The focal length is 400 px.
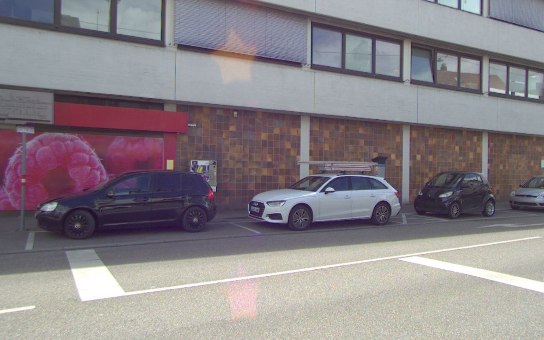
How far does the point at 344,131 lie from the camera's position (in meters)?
16.5

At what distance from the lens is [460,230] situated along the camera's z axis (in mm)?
10476

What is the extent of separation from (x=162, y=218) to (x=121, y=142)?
4.37 m

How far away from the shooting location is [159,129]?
13047 millimetres

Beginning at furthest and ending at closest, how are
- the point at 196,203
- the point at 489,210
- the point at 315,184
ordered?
the point at 489,210 → the point at 315,184 → the point at 196,203

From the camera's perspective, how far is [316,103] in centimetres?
1514

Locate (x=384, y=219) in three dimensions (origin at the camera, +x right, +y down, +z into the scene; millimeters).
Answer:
(3392, 1446, 12350)

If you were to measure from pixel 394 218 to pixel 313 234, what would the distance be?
14.0 feet

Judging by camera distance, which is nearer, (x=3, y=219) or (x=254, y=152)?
(x=3, y=219)

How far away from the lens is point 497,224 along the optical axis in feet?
38.3

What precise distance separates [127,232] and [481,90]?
18.5m

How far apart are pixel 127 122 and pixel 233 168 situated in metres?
3.97

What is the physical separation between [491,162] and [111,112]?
18335 millimetres

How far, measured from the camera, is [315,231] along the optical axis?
33.4 feet

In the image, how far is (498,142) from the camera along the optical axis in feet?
69.2

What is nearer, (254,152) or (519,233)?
(519,233)

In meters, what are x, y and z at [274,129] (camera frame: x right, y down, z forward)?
(0.09, -1.46, 15.04)

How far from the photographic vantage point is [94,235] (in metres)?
8.55

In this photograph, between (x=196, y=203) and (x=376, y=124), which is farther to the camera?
(x=376, y=124)

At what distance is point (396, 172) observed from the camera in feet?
58.6

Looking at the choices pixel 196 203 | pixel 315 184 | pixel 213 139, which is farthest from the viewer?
pixel 213 139

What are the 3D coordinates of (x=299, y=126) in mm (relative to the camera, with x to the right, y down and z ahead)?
(1060, -1613, 15554)

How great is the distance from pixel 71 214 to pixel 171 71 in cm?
589
